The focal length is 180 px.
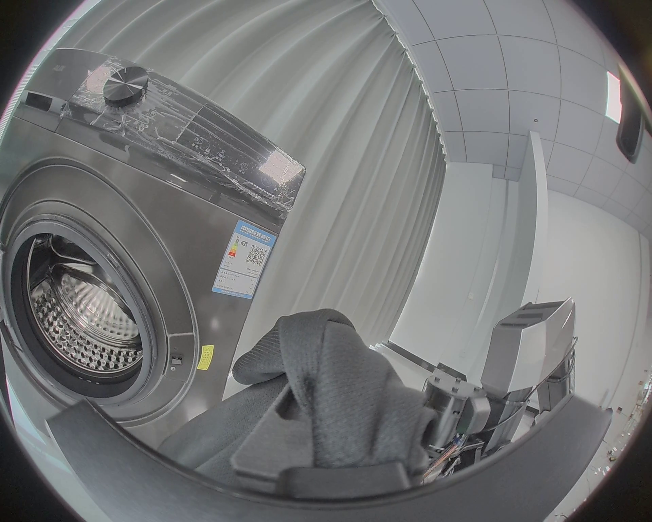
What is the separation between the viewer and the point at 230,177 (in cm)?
19.5

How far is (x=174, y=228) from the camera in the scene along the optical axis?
6.88 inches

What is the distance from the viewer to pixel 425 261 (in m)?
2.178

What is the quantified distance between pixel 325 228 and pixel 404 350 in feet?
6.738

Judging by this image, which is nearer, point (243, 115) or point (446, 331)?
point (243, 115)

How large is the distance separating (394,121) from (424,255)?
1727mm

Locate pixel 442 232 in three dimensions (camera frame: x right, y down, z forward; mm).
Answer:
(1590, -376, 2122)

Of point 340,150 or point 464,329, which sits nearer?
point 340,150

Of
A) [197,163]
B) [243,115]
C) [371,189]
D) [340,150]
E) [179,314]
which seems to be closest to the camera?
[197,163]

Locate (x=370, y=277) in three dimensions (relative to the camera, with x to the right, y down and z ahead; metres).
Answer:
(0.347, 0.135, 1.345)

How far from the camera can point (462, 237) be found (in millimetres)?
1959

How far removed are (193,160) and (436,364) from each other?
2.693 metres

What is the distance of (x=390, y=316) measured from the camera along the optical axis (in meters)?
1.940

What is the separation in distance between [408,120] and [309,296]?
1625 mm

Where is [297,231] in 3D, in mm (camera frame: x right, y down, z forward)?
(-141, -142, 875)

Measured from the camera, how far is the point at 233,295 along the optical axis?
24.7 cm

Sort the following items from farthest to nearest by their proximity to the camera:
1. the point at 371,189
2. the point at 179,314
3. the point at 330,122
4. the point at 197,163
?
the point at 371,189
the point at 330,122
the point at 179,314
the point at 197,163

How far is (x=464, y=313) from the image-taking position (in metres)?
1.802

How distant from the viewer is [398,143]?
1143 millimetres

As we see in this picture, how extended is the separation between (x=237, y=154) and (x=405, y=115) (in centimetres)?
163.4

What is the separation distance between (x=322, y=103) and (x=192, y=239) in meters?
0.941

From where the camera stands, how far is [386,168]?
1.114 metres

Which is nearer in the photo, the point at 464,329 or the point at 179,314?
the point at 179,314
